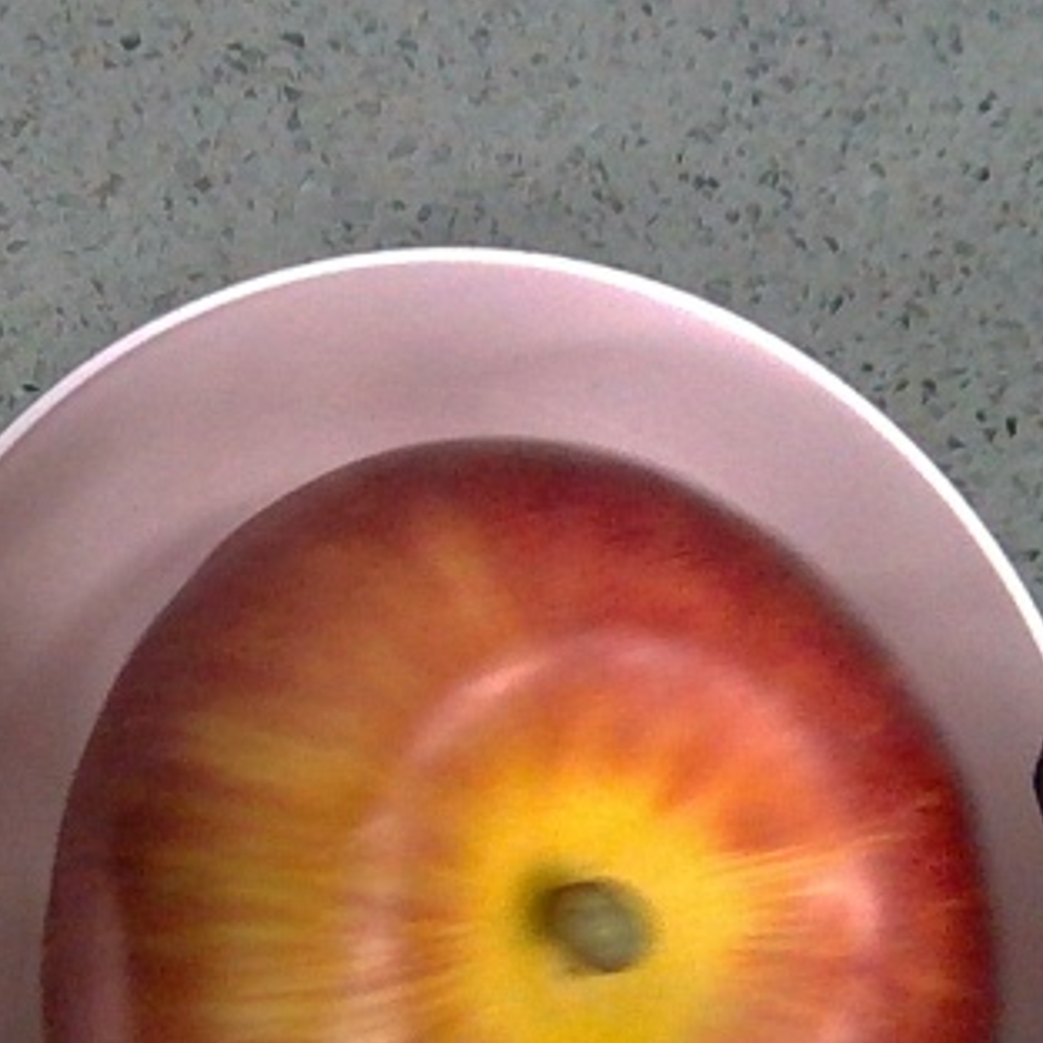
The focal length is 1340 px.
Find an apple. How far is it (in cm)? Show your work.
Position in the image: (523, 894)
Edges: (58, 855), (977, 855)
Apparent size = 977 - 58 = 919 px
True size ≈ 6.7 cm
Distance = focal length · true size / apparent size = 1340 · 6.7 / 919 = 9.8 cm
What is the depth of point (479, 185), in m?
0.193
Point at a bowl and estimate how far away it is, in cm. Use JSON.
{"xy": [322, 366], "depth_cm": 14.5}
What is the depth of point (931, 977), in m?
0.091
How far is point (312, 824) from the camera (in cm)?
9.0
